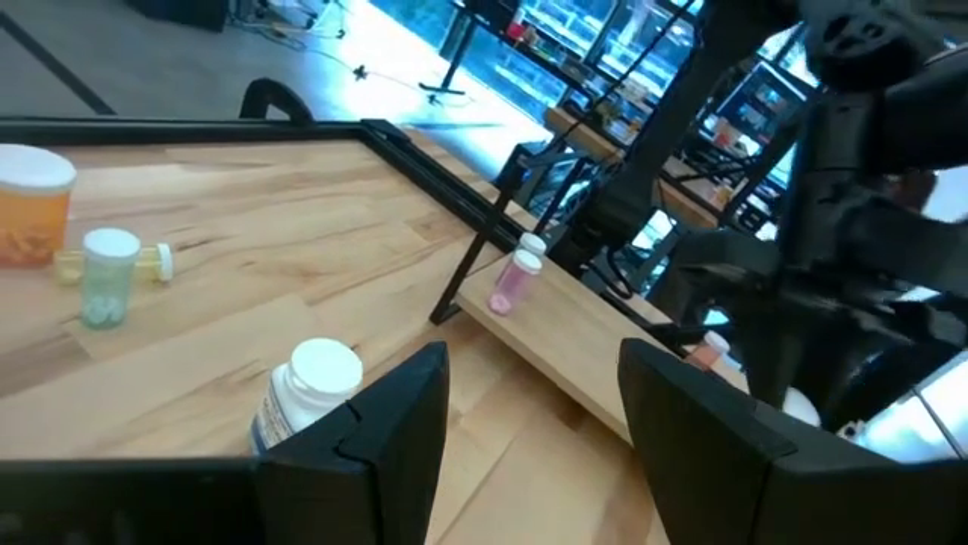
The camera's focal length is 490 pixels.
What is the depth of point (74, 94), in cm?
187.1
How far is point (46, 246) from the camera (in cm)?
31.5
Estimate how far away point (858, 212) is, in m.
0.282
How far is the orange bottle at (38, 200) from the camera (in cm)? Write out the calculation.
Actual size ≈ 7.4 cm
Edge pixels: (38, 149), (38, 265)
Size in the image = 265 - 149 = 116 px
Distance from the camera = focal length × actual size / size in the image = 490 × 7.4 / 116 = 31.3 cm
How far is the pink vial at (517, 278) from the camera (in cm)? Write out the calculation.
Actual size ≈ 6.7 cm
Edge pixels: (498, 314), (531, 253)
Size in the image = √((531 - 498)² + (314 - 253)²) = 69 px
Distance from the camera = focal length × actual size / size in the image = 490 × 6.7 / 69 = 47.6 cm
